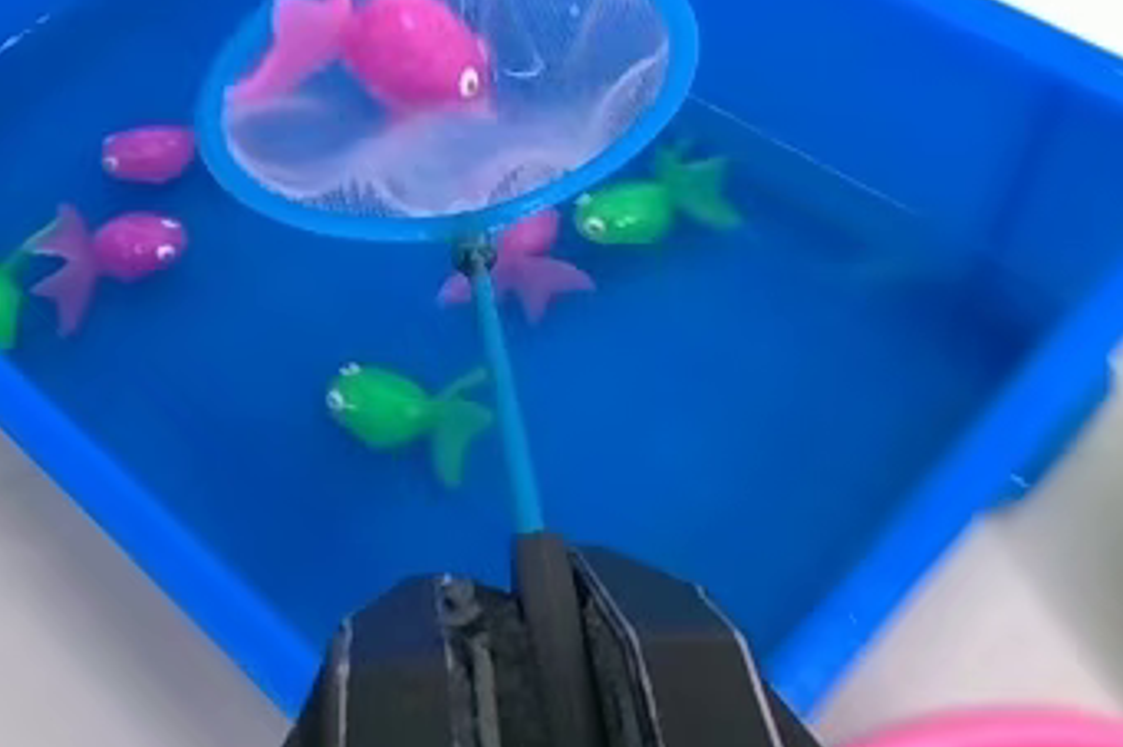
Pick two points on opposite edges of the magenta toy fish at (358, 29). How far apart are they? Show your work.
Real size ~ 4.2 cm
Edges: (276, 0), (490, 77)
Size in the image = sqrt((490 - 276)**2 + (77 - 0)**2) = 227 px
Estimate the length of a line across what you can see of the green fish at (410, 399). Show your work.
Real size ~ 3.4 cm
Edges: (344, 366), (480, 434)
Size in the image = sqrt((480 - 344)**2 + (434 - 366)**2) = 152 px
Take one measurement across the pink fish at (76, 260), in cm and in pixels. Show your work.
Real size ~ 3.5 cm
Edges: (33, 291), (144, 214)
Size in the image = sqrt((144 - 33)**2 + (291 - 214)**2) = 135 px
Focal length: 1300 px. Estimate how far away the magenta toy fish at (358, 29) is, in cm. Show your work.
Depth = focal length * real size / size in the image = 1300 * 4.2 / 227 = 24.1 cm
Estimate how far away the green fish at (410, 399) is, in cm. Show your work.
Depth = focal length * real size / size in the image = 1300 * 3.4 / 152 = 29.1 cm
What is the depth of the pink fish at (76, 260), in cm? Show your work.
Depth = focal length * real size / size in the image = 1300 * 3.5 / 135 = 33.7 cm
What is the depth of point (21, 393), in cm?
24.3
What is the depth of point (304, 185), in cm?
20.8
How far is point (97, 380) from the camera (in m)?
0.312
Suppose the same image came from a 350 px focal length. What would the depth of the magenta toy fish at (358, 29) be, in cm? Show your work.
Depth = focal length * real size / size in the image = 350 * 4.2 / 227 = 6.5 cm
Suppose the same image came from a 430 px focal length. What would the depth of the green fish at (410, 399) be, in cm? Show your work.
Depth = focal length * real size / size in the image = 430 * 3.4 / 152 = 9.6 cm
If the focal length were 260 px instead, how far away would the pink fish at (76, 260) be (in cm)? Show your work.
Depth = focal length * real size / size in the image = 260 * 3.5 / 135 = 6.7 cm
